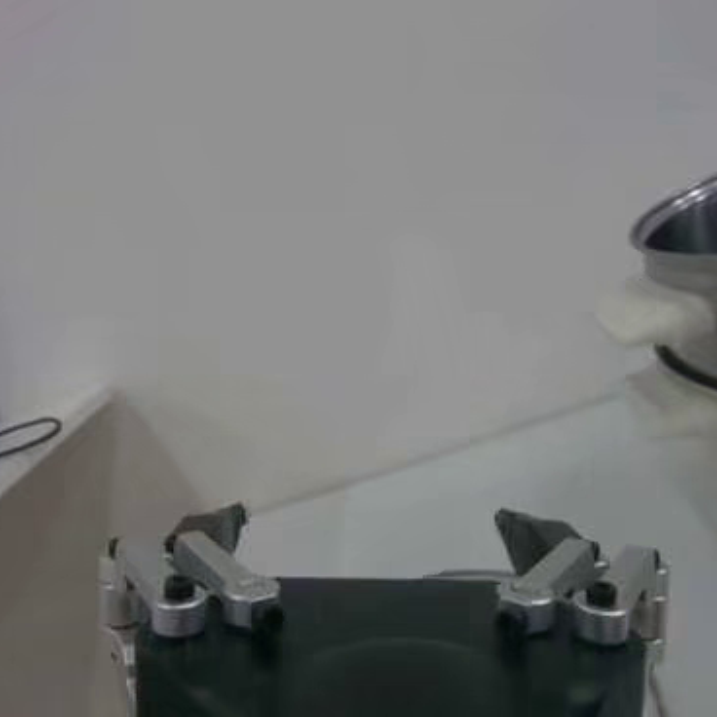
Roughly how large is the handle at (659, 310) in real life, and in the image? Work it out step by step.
Physical span ≈ 6.1 cm
Opposite edges: (596, 313), (709, 308)
Span in the image = √((709 - 596)² + (313 - 308)²) = 113 px
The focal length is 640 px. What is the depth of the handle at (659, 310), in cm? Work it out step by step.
Distance from the camera = focal length × physical span / span in the image = 640 × 6.1 / 113 = 34.5 cm
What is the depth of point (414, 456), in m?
0.709
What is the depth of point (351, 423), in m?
0.705
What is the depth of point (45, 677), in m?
0.836
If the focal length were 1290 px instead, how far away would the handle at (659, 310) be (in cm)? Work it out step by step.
Distance from the camera = focal length × physical span / span in the image = 1290 × 6.1 / 113 = 69.6 cm
